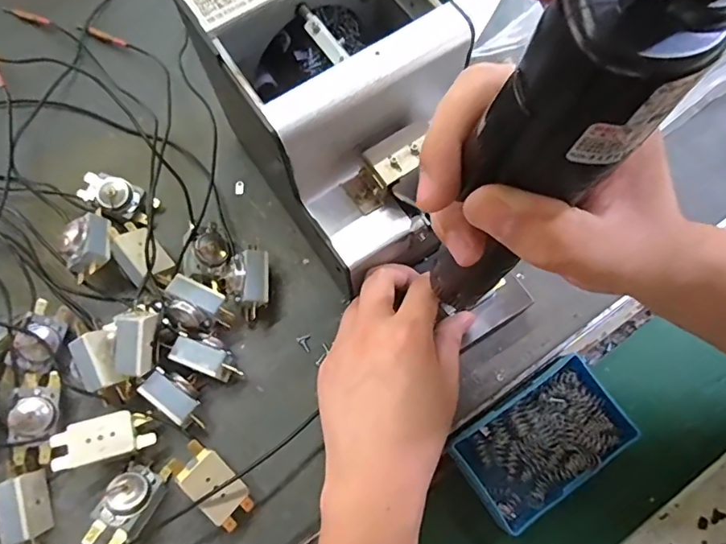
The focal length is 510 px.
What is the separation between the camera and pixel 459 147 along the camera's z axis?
167mm

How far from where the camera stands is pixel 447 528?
36.3cm

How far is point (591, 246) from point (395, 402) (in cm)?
14.5

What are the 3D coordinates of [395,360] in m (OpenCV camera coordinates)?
(0.018, 0.048, 0.275)

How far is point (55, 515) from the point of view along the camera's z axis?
33.2 centimetres

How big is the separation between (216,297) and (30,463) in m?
0.16

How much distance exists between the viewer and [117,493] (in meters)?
0.31

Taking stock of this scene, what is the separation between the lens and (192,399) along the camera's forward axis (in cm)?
33.5

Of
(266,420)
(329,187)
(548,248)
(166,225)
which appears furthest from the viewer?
(166,225)

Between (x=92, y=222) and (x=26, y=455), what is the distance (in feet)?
0.54

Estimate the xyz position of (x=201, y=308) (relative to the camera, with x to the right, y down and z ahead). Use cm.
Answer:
(-10.9, 2.5, 34.0)

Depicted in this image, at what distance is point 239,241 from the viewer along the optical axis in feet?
1.30

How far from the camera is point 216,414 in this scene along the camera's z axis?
35.3 centimetres

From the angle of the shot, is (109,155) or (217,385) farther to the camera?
(109,155)

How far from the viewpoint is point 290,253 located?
393mm

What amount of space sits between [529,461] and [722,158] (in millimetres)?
290

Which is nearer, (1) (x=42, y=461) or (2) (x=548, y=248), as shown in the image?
(2) (x=548, y=248)

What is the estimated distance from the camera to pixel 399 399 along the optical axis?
10.61 inches

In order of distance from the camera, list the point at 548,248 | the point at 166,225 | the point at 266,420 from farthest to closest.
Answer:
1. the point at 166,225
2. the point at 266,420
3. the point at 548,248

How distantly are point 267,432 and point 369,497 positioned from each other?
0.393 feet

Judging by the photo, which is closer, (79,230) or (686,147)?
(79,230)

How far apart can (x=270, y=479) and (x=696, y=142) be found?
0.42m

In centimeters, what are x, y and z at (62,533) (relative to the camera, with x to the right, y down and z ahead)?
(-19.8, 17.2, 32.9)
